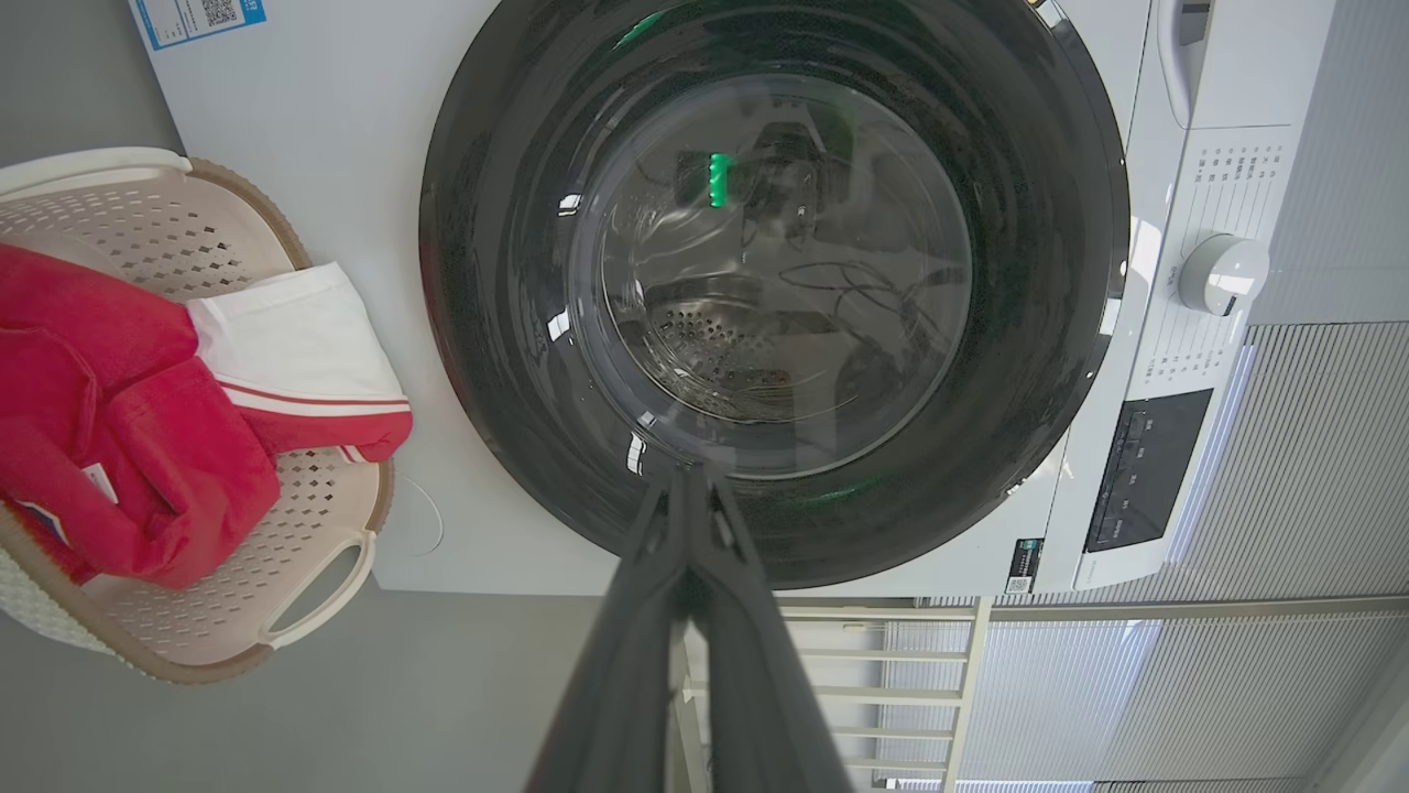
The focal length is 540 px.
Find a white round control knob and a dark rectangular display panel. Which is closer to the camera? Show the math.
White round control knob: at (1222, 274), depth: about 32.0 cm
Dark rectangular display panel: at (1146, 467), depth: about 39.4 cm
Compare the depths: 32.0 < 39.4
Closer: white round control knob
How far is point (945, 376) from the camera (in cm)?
38.4
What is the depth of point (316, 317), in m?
0.38
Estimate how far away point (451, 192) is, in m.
0.34
